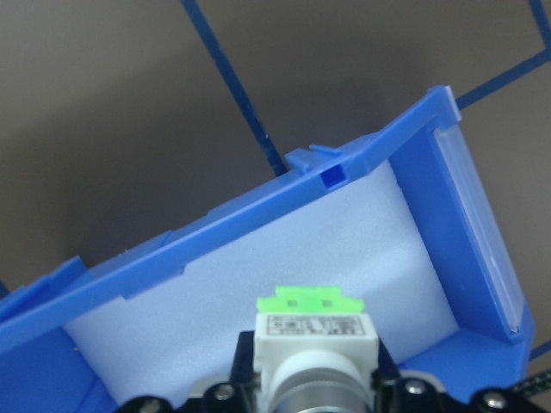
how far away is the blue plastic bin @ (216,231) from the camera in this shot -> ~193 millimetres
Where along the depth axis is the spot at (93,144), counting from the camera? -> ~313 millimetres
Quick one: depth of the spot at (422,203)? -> ~299 millimetres
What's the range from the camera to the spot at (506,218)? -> ~354 millimetres
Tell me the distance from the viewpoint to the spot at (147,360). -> ~314 millimetres
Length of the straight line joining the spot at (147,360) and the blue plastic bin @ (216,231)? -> ~179 millimetres
